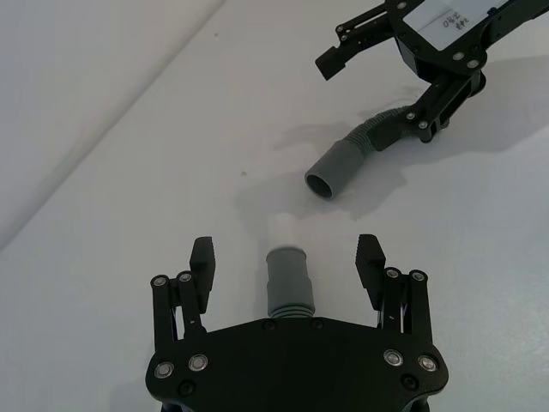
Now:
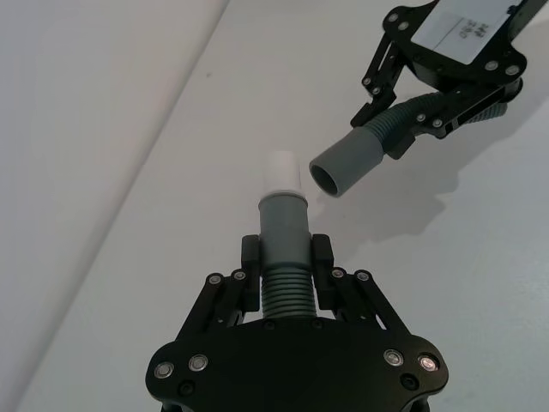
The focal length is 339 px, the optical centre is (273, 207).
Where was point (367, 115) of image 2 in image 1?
moved
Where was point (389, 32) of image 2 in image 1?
moved
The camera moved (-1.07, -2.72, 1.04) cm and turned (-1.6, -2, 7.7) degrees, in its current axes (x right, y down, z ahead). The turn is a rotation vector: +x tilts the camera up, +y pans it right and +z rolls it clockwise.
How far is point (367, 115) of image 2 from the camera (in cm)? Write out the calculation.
Match in image 1: it moved, so can't triangulate
Depth by eye ≈ 19.4 cm
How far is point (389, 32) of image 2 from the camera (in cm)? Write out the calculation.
Match in image 1: it moved, so can't triangulate
Depth by eye ≈ 18.2 cm
